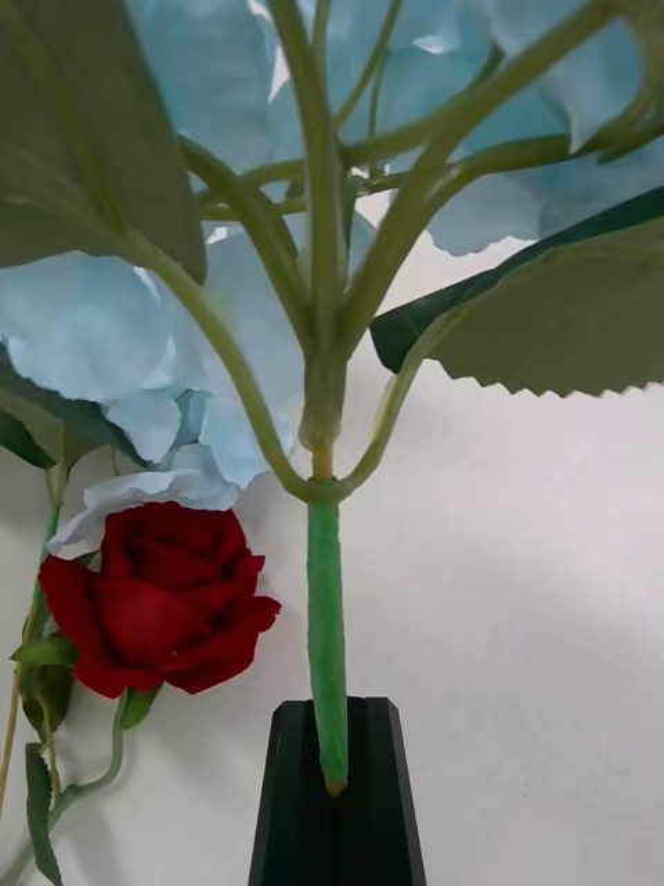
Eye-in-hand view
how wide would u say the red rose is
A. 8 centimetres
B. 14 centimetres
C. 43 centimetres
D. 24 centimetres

A.

